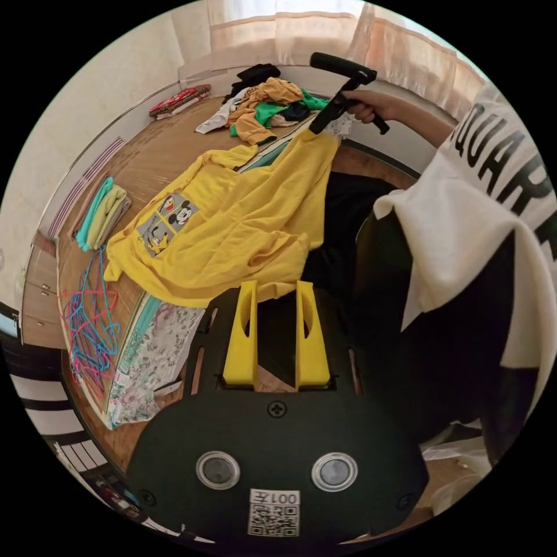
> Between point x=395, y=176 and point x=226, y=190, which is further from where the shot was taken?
point x=395, y=176
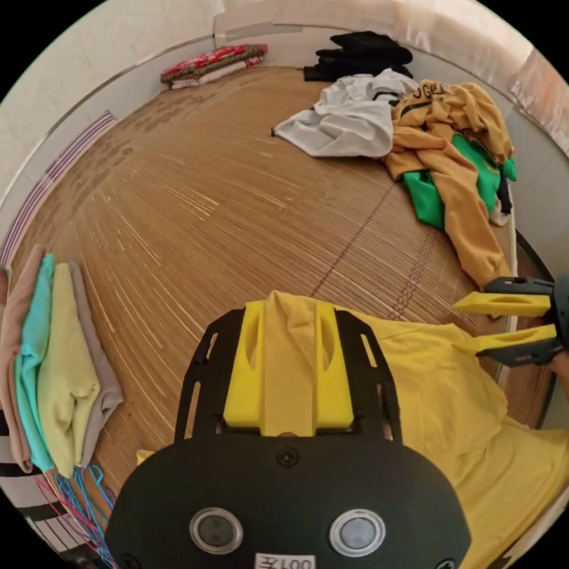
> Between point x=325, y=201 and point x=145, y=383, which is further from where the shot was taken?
point x=325, y=201
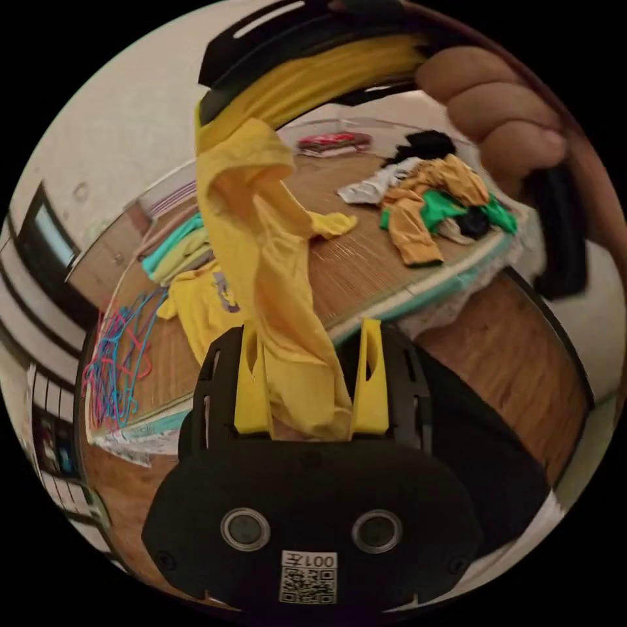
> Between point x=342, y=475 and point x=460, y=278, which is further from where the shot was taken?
point x=460, y=278
